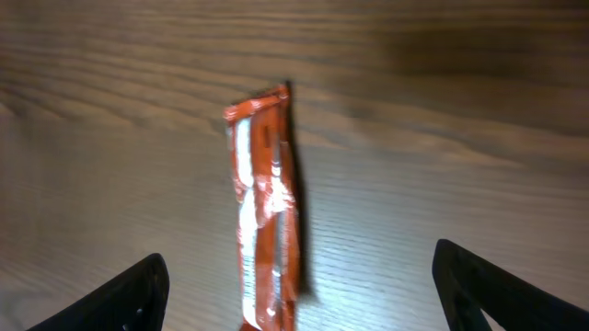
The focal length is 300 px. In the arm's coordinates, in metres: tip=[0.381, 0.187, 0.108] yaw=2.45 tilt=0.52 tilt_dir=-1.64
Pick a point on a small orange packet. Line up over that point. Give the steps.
Small orange packet: pixel (256, 118)
Going straight down, the gripper lands at: (346, 212)
Gap right in the picture ~ -0.058 m
Gap up in the picture ~ 0.064 m
Picture right, in the arm's axes = (cos(yaw), sin(yaw)) = (cos(2.45), sin(2.45)) = (-0.770, 0.638)
Picture up, in the arm's axes = (-sin(yaw), cos(yaw)) = (-0.638, -0.770)
Move = gap right * picture right + gap up * picture up = -0.058 * (-0.770, 0.638) + 0.064 * (-0.638, -0.770) = (0.004, -0.086) m
New position = tip + move = (0.381, 0.187) + (0.004, -0.086) = (0.385, 0.101) m
Distance to move = sqrt(0.004**2 + (-0.086)**2) = 0.086 m
Already lined up (within 0.02 m)? 0.086 >= 0.02, so no
